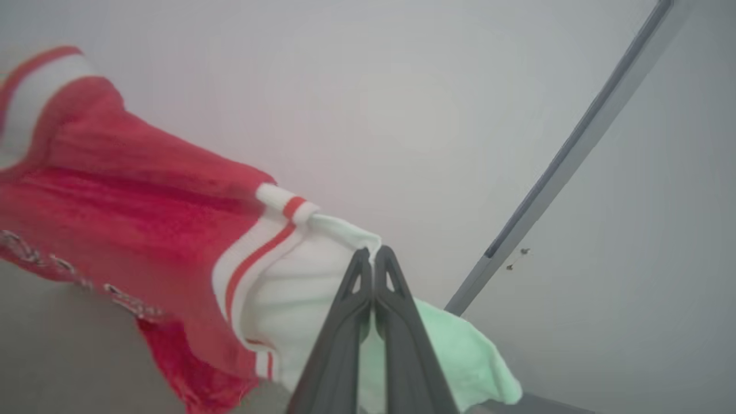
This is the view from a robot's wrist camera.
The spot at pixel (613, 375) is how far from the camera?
0.591 m
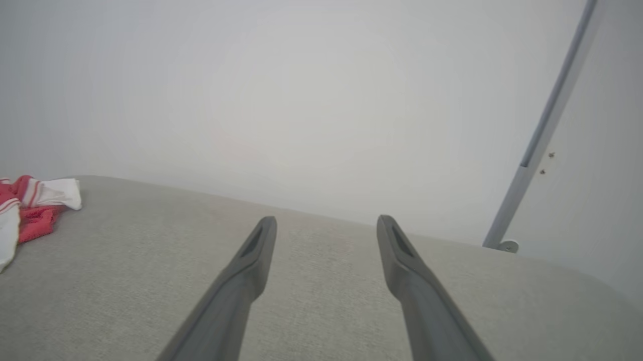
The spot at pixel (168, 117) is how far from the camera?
0.605 m
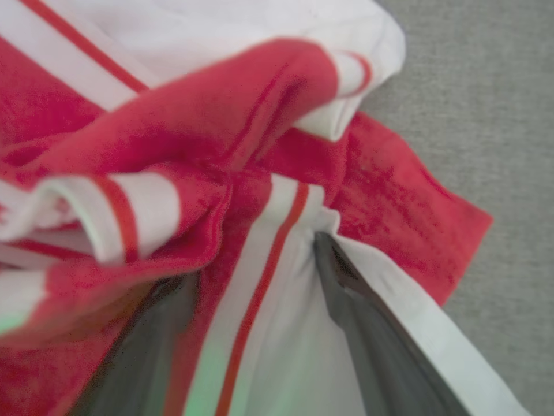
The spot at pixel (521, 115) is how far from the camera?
0.124 m
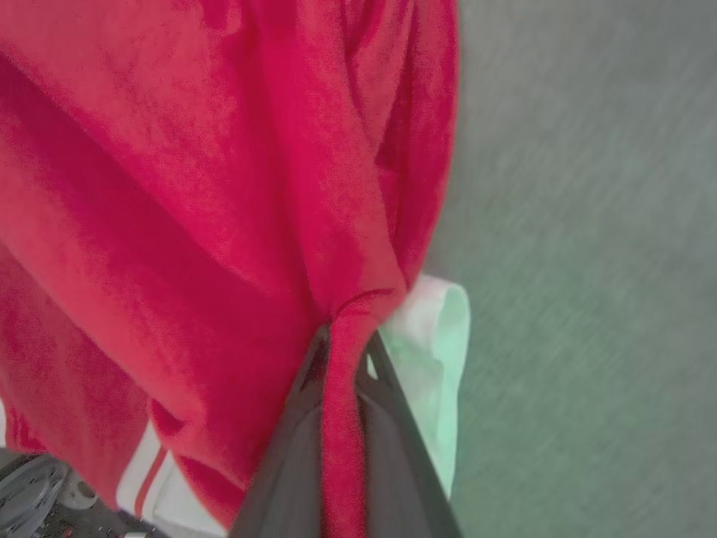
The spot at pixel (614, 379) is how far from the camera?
0.122 m
